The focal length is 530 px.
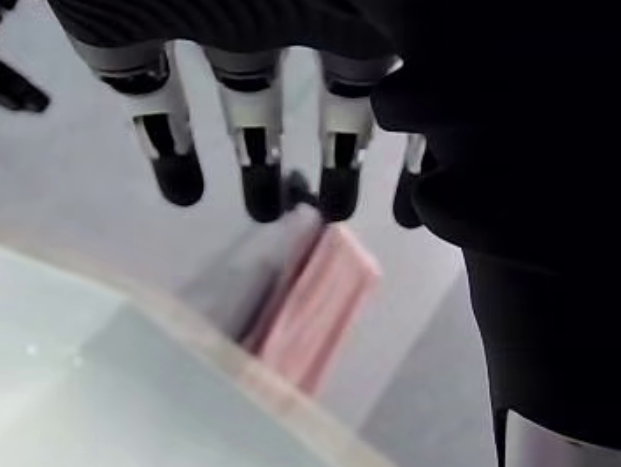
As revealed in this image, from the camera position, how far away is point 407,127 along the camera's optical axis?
0.227 ft

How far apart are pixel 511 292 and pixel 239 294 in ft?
2.79

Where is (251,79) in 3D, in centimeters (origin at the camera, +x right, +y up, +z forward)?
(-1.7, 4.3, 16.0)

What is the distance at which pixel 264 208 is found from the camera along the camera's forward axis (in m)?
0.21

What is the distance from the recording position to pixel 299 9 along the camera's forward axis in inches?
3.49

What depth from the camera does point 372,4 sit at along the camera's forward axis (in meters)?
0.06

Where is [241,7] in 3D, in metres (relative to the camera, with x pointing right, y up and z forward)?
(-0.011, 0.035, 0.090)

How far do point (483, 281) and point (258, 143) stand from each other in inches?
5.08

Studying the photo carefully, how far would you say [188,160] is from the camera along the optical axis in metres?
0.18

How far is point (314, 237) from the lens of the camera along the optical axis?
0.95 m

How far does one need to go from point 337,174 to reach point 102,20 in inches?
4.54

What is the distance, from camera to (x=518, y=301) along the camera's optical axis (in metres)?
0.07

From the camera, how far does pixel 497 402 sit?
0.08 m

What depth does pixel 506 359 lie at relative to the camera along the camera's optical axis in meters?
0.07

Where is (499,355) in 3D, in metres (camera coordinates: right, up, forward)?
(0.027, -0.017, 0.074)
